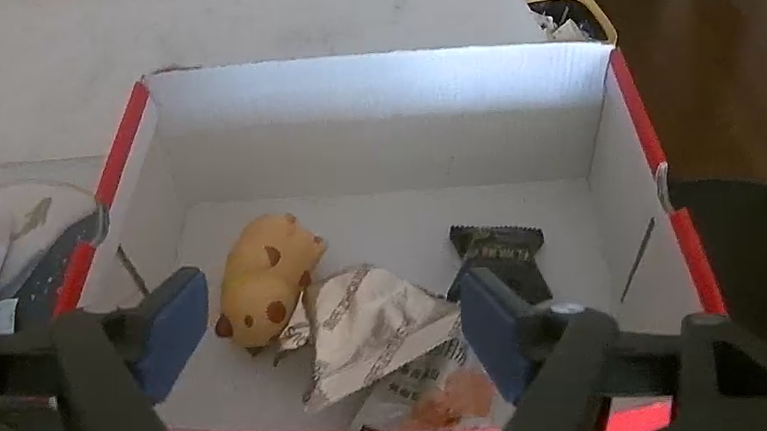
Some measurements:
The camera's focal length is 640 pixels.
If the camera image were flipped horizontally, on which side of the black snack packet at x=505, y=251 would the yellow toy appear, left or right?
right
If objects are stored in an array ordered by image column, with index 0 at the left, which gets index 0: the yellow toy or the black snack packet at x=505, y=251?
the yellow toy
